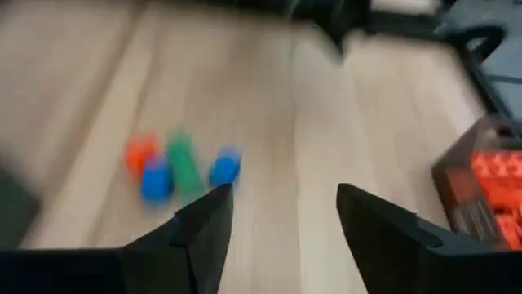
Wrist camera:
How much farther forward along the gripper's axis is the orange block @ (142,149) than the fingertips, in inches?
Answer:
6.1 in
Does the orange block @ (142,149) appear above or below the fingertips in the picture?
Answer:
Above
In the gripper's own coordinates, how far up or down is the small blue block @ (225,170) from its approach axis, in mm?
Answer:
Down: 59 mm
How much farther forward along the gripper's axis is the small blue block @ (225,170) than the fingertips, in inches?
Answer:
5.8 in
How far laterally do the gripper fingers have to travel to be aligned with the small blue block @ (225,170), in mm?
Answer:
Left: 47 mm
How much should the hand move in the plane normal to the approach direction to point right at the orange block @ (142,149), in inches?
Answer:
Left: 5.2 in / down: 1.6 in
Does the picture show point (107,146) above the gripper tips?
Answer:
Yes
